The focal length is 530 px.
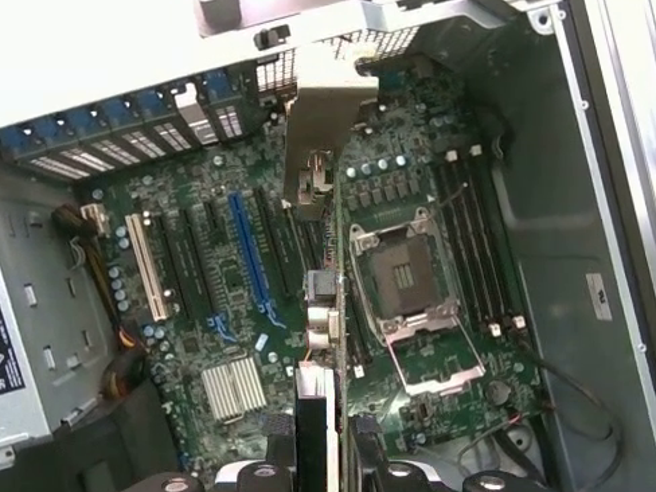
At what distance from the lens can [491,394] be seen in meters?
0.441

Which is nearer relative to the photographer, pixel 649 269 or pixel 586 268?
pixel 649 269

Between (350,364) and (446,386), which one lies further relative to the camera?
(350,364)

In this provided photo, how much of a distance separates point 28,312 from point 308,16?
224mm

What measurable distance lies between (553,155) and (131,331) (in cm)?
32.3

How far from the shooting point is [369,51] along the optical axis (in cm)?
37.2

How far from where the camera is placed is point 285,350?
42.7cm

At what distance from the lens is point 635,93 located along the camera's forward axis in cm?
48.0

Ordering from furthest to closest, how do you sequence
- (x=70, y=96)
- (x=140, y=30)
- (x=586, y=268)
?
(x=140, y=30), (x=586, y=268), (x=70, y=96)

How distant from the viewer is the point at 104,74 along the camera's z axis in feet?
0.892

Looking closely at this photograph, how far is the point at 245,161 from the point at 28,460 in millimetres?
259

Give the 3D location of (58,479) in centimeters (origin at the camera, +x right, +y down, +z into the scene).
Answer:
(-14.7, 12.7, 27.3)

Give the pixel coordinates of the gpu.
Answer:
(319, 475)

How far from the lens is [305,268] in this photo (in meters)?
0.427

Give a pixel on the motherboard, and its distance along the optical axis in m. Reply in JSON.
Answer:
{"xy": [206, 276], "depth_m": 0.422}

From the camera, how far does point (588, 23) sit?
29.5cm

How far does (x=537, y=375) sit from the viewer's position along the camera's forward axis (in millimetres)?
447

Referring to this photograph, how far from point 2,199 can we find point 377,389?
11.96 inches

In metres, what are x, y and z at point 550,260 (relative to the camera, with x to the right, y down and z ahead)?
(0.161, 0.010, 0.390)
